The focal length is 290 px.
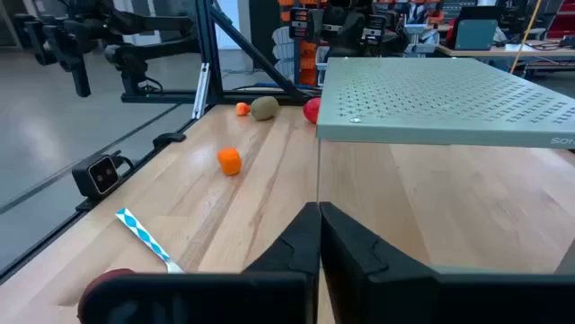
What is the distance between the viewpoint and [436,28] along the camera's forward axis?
2044mm

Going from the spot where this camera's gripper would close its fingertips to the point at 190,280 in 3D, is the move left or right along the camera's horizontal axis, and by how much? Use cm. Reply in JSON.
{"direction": "left", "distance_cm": 2.2}

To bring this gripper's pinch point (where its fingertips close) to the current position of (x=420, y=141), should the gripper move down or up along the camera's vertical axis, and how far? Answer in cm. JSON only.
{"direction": "up", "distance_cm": 3.5}

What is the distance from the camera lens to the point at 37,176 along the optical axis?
2.141 meters

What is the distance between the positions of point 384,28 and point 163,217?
480 mm

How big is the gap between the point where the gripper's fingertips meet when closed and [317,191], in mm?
289

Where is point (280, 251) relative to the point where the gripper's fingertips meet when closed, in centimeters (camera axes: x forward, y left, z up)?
(-4.2, 1.2, -0.2)

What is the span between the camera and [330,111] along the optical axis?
24.5 cm

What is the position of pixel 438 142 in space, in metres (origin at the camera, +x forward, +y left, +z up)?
(0.209, -0.109, 0.015)

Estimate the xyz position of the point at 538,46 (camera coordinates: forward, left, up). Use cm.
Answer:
(205.2, -178.7, 84.1)

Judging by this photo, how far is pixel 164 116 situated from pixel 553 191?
3.470 m

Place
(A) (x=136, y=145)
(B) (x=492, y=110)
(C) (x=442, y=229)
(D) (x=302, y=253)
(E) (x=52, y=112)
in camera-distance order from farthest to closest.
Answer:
(E) (x=52, y=112) > (A) (x=136, y=145) > (C) (x=442, y=229) > (B) (x=492, y=110) > (D) (x=302, y=253)

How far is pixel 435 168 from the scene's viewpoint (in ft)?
1.498

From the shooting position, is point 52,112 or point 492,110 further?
point 52,112

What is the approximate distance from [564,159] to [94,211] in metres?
0.721

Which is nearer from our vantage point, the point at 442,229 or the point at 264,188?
the point at 442,229

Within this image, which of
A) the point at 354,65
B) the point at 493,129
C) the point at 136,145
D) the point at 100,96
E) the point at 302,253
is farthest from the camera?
the point at 100,96

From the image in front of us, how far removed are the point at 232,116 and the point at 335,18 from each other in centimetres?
31.3

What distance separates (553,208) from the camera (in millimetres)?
363

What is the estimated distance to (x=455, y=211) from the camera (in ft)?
1.195

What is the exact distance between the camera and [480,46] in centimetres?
193.1

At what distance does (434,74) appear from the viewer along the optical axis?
359 mm

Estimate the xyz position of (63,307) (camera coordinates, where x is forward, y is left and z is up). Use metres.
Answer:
(0.260, 0.205, -0.130)

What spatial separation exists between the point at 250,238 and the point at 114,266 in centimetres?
14.3

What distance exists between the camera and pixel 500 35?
200.2 cm

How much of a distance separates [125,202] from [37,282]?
13.0cm

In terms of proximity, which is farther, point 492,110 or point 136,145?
point 136,145
